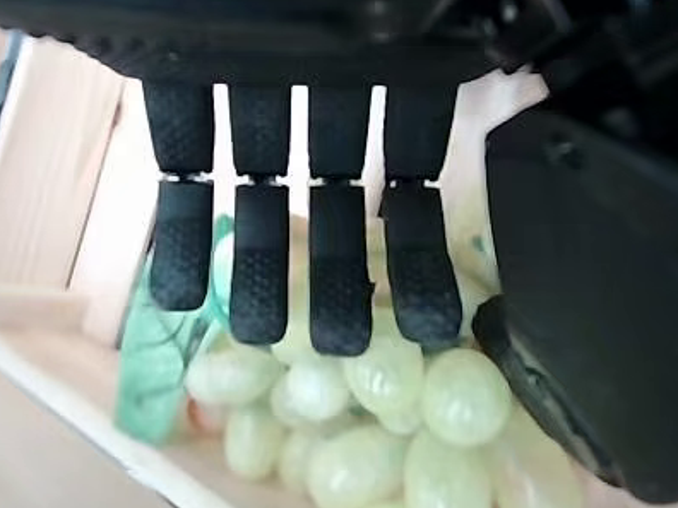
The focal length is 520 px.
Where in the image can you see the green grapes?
[435,447]

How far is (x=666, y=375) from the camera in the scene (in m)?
0.069

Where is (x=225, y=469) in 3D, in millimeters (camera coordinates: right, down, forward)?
(-33, 62, 149)

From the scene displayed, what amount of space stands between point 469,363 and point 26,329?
0.235 meters

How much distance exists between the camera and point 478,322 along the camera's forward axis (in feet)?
0.412

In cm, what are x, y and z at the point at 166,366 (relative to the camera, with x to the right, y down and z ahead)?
(-5.9, 3.9, 17.4)

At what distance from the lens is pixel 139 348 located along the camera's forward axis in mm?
179

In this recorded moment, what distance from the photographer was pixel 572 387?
0.082 metres

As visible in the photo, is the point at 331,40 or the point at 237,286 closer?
the point at 331,40

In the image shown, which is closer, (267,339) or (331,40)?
(331,40)

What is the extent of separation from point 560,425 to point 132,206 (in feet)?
0.799

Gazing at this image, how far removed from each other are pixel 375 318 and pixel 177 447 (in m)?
0.083

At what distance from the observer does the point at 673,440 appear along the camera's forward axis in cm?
7.5

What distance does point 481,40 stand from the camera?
0.212 ft

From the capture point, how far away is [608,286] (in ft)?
0.222

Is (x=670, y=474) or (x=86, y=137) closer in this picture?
(x=670, y=474)

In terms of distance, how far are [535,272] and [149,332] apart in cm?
14.3

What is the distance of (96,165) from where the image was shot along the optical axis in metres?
0.294
